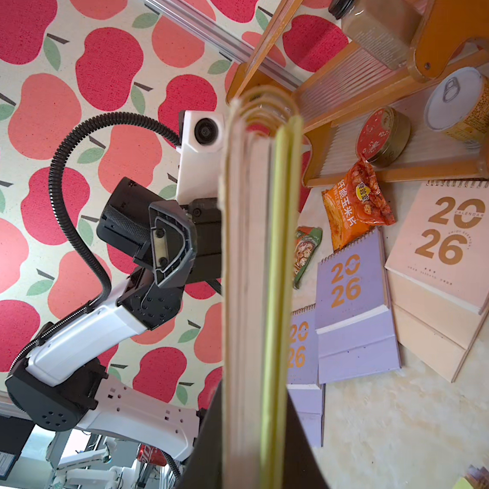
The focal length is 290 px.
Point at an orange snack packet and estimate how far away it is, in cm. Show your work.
Position in the image: (358, 210)
Edge pixels: (328, 215), (380, 190)
Size in pixels = √((380 - 328)² + (215 - 190)²) = 58 px
Physical size ≈ 10.8 cm
Depth = focal length · physical size / size in pixels = 290 · 10.8 / 58 = 54.0 cm
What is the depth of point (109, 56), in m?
0.709
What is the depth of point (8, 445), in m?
0.838
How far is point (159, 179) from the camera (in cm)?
77.7
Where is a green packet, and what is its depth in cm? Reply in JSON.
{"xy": [310, 235], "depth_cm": 71.5}
